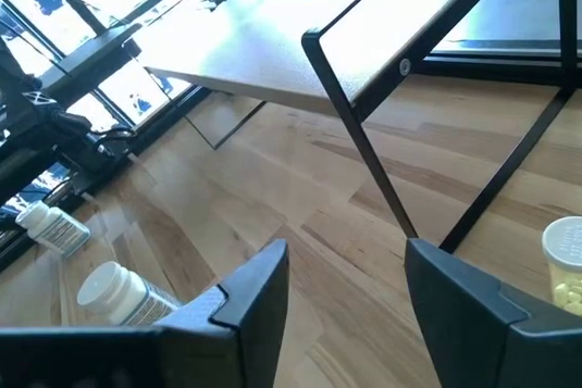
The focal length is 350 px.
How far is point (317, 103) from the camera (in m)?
0.18
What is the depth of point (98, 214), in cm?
59.0
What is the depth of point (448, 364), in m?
0.08
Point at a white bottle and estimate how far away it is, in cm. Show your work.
Pixel: (57, 230)
Endpoints: (24, 210), (81, 246)
Apparent size = sqrt((81 - 24)**2 + (246 - 210)**2) = 67 px
Real size ~ 9.2 cm
Distance from the camera = focal length * real size / apparent size = 350 * 9.2 / 67 = 48.1 cm
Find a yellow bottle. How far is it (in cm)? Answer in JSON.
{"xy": [579, 246], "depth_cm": 15.8}
